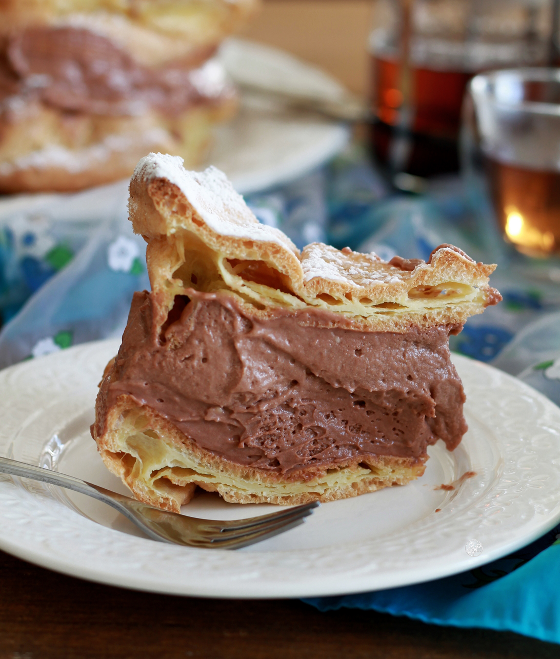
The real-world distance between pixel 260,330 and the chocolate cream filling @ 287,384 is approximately 2.0 cm.
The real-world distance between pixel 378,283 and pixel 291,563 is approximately 8.6 cm.
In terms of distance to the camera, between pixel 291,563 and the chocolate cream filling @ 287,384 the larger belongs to the chocolate cream filling @ 287,384.
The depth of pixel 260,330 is 32.5 cm.
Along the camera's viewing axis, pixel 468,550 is 28.7 cm out.
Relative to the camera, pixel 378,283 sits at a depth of 33.0 cm.
